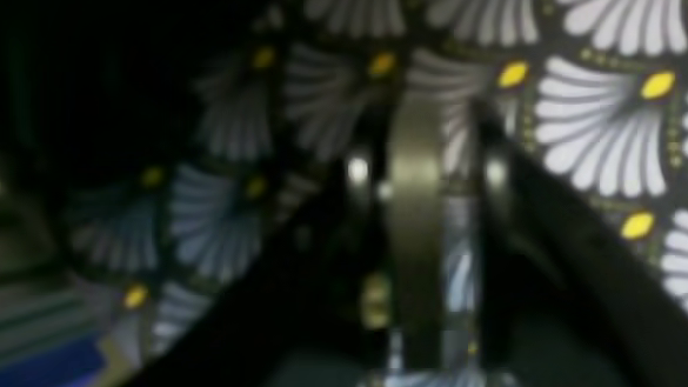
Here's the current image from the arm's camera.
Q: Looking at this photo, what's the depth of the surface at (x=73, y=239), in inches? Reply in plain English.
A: The range from the camera to the surface at (x=73, y=239) is 6.5 in.
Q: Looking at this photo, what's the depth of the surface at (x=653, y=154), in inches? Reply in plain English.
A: The range from the camera to the surface at (x=653, y=154) is 4.5 in.
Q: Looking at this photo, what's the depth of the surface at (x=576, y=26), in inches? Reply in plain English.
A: The range from the camera to the surface at (x=576, y=26) is 4.7 in.
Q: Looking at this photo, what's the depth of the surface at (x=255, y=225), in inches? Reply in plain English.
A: The range from the camera to the surface at (x=255, y=225) is 5.9 in.
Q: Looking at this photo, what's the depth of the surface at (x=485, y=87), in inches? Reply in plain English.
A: The range from the camera to the surface at (x=485, y=87) is 5.0 in.
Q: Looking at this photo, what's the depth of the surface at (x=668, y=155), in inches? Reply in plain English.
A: The range from the camera to the surface at (x=668, y=155) is 4.5 in.
